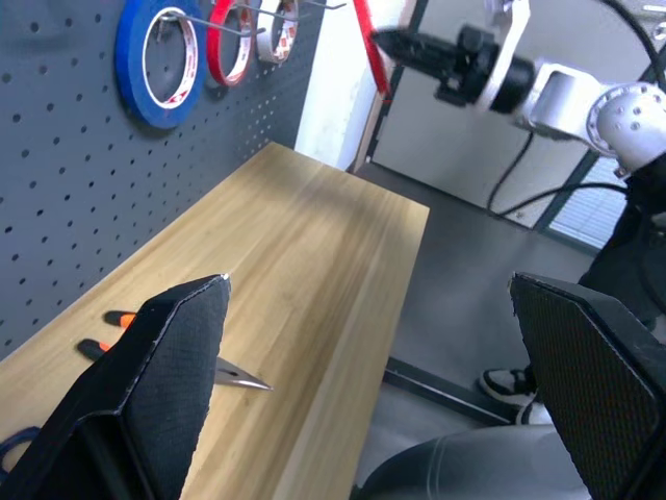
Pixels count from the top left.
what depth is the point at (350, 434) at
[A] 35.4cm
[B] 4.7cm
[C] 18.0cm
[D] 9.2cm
[A] 35.4cm
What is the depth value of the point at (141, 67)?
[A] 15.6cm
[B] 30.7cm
[B] 30.7cm
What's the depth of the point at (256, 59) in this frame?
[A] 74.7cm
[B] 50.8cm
[B] 50.8cm
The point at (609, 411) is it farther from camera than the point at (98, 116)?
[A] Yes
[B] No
[B] No
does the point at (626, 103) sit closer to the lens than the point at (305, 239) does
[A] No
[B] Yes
[B] Yes
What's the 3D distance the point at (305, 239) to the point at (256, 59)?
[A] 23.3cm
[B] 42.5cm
[A] 23.3cm
